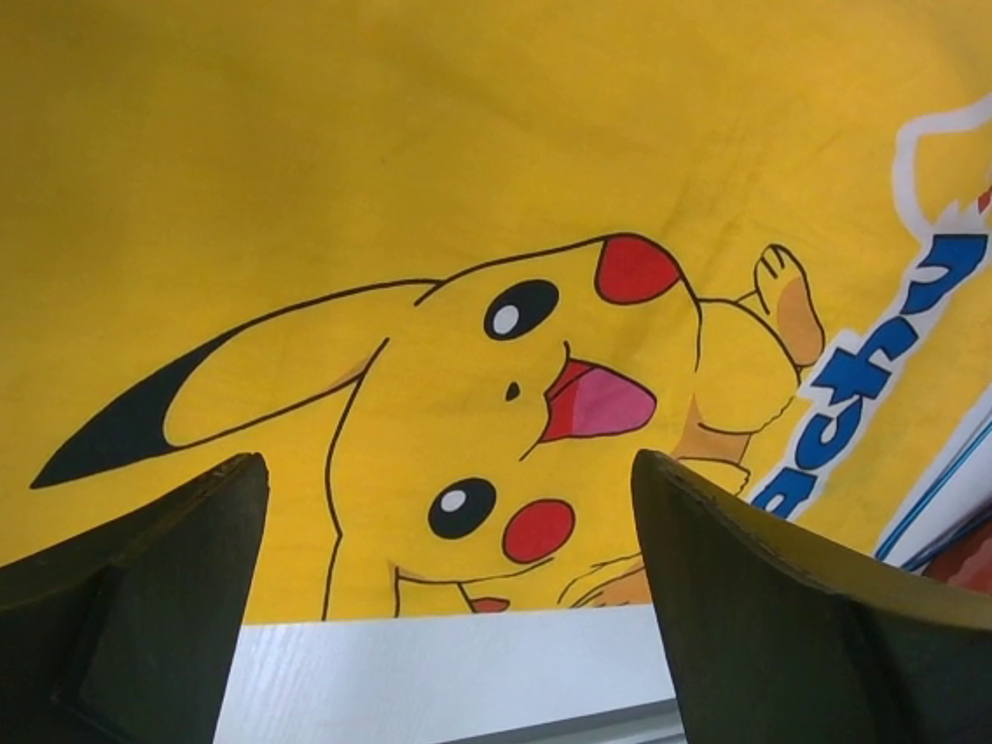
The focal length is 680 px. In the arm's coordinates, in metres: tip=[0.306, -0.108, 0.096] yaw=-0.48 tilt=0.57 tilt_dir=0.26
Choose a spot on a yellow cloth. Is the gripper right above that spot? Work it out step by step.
Yellow cloth: pixel (137, 161)
Going straight down, the gripper lands at: (340, 334)
Gap right in the image ≈ -0.047 m
Gap up in the image ≈ 0.058 m
Image right, in the arm's axes = (cos(yaw), sin(yaw)) = (cos(-0.48), sin(-0.48)) = (0.887, -0.462)
Image up, in the arm's axes = (-sin(yaw), cos(yaw)) = (0.462, 0.887)
Move = gap right × image right + gap up × image up = -0.047 × (0.887, -0.462) + 0.058 × (0.462, 0.887) = (-0.015, 0.073) m
Goal = tip + move = (0.306, -0.108) + (-0.015, 0.073) = (0.291, -0.035) m
Length of the move = √((-0.015)² + 0.073²) = 0.075 m
Lined up (within 0.02 m)? 0.075 ≥ 0.02, so no
